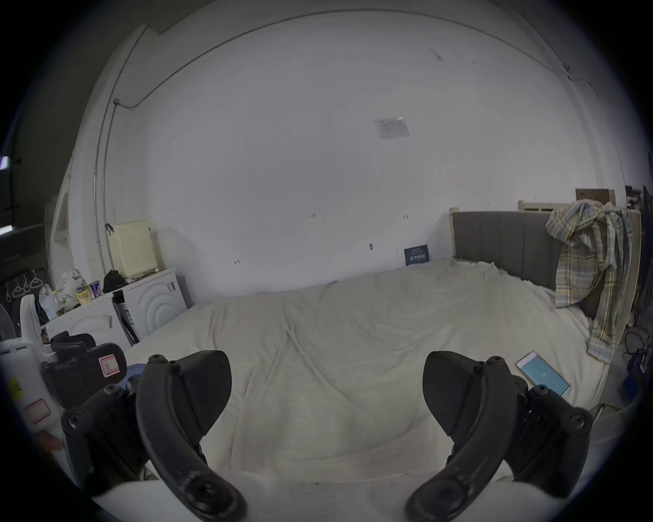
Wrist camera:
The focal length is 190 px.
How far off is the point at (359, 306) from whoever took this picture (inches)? 31.7 inches from the camera.
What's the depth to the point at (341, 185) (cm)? It's 119.4 centimetres away.
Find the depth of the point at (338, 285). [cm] I'd estimate 114.0 centimetres.
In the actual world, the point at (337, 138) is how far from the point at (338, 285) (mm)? roughly 963 millimetres
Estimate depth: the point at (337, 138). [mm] The depth is 1128 millimetres.
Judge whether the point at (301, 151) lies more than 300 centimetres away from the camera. no
